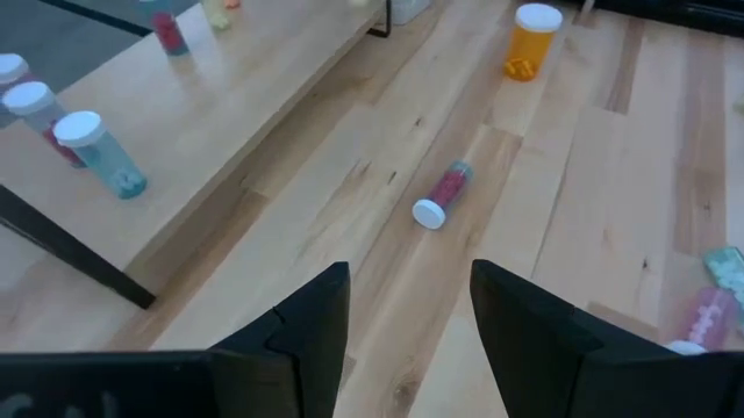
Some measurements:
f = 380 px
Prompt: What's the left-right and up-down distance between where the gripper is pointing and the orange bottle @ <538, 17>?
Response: right: 15.5 centimetres, then up: 11.2 centimetres

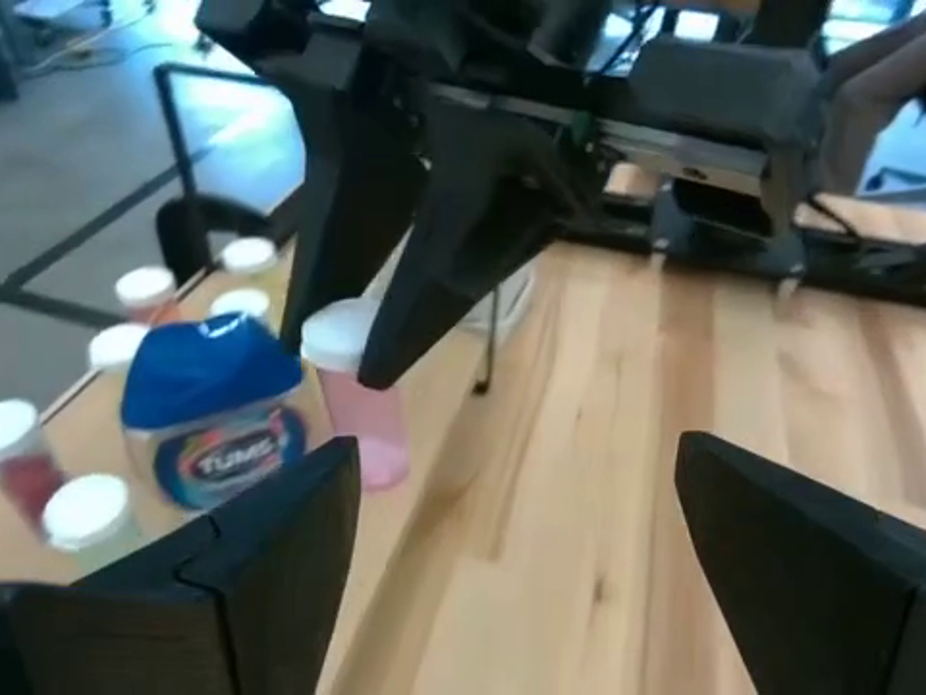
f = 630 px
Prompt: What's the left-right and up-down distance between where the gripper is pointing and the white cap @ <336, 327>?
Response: left: 4.5 centimetres, then up: 0.3 centimetres

